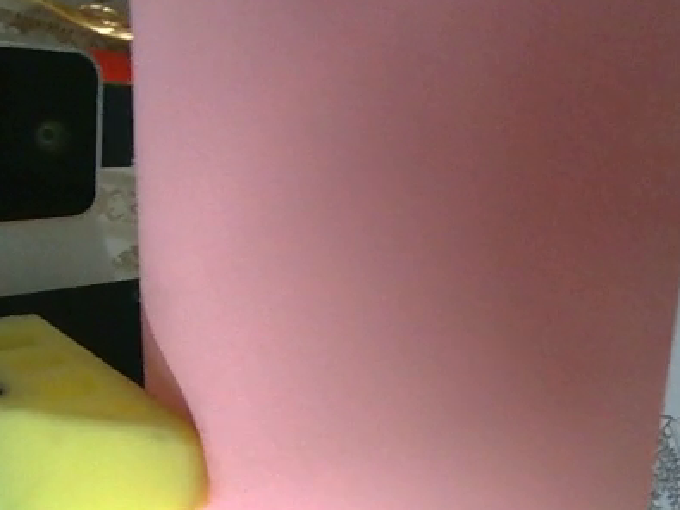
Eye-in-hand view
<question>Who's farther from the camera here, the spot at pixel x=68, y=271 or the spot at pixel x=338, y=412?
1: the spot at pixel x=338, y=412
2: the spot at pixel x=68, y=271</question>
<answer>2</answer>
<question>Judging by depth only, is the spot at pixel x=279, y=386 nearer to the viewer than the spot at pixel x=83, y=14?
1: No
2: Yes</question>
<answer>2</answer>
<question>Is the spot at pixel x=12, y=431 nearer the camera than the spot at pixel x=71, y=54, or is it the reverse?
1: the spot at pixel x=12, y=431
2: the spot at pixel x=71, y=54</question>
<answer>1</answer>
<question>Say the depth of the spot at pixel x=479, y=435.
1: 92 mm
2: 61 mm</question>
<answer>1</answer>
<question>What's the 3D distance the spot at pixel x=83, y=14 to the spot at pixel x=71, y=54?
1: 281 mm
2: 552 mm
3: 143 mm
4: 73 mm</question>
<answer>2</answer>
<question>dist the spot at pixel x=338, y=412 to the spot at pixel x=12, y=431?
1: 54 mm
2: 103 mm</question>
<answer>1</answer>
